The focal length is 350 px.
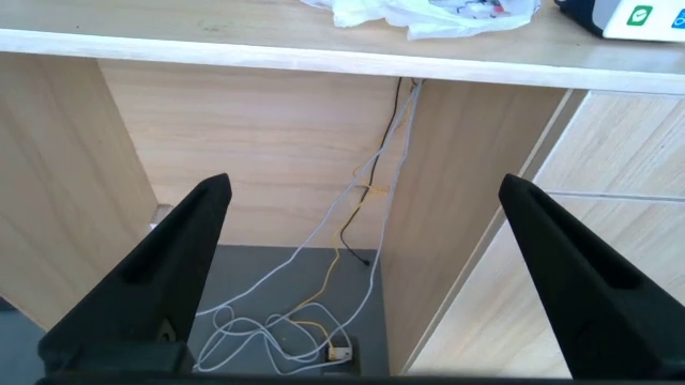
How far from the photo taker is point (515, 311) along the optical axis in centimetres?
62.7

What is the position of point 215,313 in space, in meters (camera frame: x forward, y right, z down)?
(1.101, -0.396, 0.337)

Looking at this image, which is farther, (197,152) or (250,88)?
(197,152)

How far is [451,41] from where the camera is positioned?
31.9 cm

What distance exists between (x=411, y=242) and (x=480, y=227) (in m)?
0.351

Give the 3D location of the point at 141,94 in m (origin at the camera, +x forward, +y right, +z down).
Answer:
(0.842, -0.481, -0.260)

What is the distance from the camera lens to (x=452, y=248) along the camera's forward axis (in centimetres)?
60.7

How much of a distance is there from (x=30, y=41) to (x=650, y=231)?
696 millimetres

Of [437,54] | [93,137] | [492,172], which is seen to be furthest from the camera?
[93,137]

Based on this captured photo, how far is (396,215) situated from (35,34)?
2.727ft

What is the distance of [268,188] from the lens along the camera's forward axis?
1.060 m

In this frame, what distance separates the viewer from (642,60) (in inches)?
12.93

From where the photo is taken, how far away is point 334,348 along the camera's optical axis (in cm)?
104.9

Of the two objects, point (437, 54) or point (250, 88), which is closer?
point (437, 54)

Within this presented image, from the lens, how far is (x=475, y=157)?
0.530 metres

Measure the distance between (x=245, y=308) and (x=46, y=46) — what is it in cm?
94.3

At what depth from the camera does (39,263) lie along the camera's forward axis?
2.225 ft

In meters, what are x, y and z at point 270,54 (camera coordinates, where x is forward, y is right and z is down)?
(0.292, -0.061, -0.123)

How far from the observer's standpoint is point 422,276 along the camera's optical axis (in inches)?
29.83

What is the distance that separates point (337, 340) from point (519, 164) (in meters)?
0.823

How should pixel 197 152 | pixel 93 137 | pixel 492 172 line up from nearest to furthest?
1. pixel 492 172
2. pixel 93 137
3. pixel 197 152

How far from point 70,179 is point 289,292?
0.664m

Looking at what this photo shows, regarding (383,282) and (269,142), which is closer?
(269,142)
